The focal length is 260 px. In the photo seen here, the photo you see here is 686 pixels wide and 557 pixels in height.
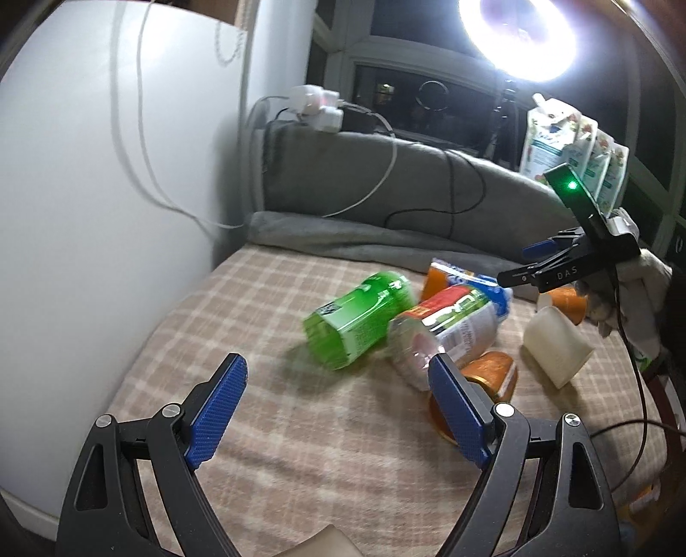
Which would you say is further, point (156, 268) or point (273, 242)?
point (273, 242)

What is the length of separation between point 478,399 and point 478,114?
1267 mm

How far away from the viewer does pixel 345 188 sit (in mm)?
414

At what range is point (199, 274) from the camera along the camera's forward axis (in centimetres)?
39.5

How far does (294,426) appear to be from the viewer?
0.632 feet

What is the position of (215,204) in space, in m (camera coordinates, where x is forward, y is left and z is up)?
(0.397, 0.207, 0.135)

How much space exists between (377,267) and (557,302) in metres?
0.31

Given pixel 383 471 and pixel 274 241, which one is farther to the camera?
pixel 274 241

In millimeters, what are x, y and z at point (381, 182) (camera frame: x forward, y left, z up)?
(390, -69, 160)

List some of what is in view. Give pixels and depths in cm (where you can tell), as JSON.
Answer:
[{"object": "cup", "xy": [566, 299]}, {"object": "checked cloth", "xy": [300, 450], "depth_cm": 17.5}]

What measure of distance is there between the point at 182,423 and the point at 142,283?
0.28 metres

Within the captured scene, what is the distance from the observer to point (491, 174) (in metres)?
0.34

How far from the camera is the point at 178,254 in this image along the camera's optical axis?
1.088 feet

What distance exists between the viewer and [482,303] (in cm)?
22.9

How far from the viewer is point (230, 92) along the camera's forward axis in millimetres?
322

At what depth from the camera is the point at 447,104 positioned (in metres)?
0.88

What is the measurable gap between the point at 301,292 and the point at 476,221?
0.31 m

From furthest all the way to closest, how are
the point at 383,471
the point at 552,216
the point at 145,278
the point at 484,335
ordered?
the point at 552,216, the point at 145,278, the point at 484,335, the point at 383,471
